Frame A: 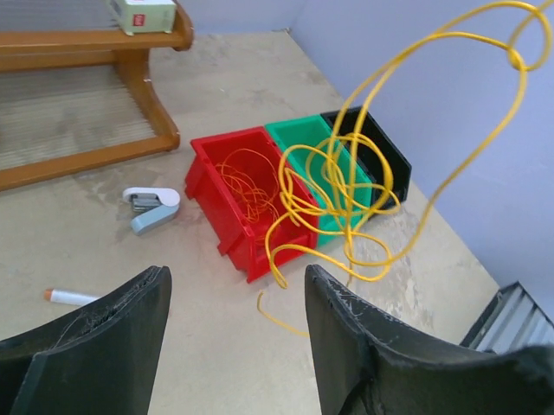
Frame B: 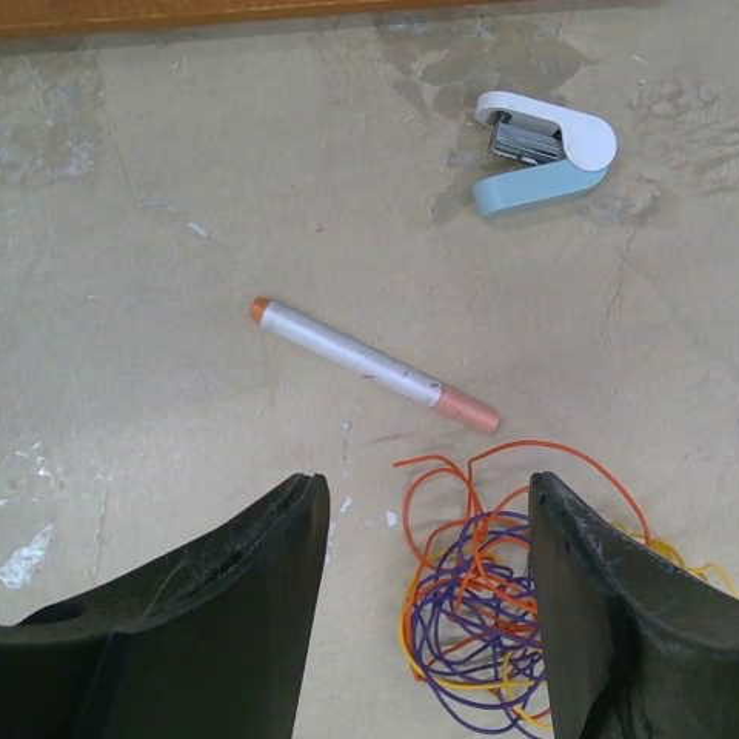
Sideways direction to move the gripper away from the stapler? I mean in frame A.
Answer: right
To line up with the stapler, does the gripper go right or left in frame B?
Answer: right
